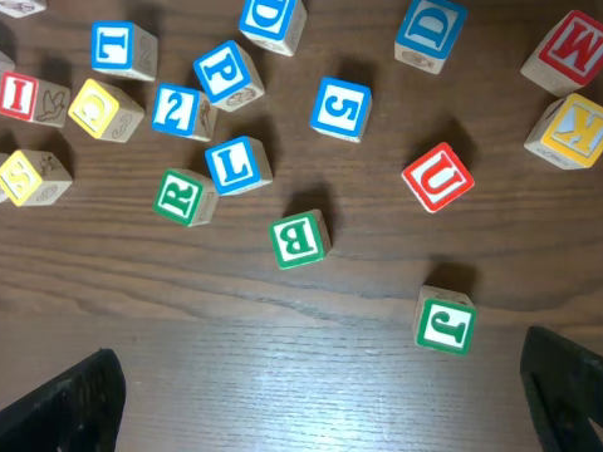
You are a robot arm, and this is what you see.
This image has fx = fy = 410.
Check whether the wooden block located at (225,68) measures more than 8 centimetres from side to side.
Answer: no
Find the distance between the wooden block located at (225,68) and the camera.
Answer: approximately 24.8 centimetres
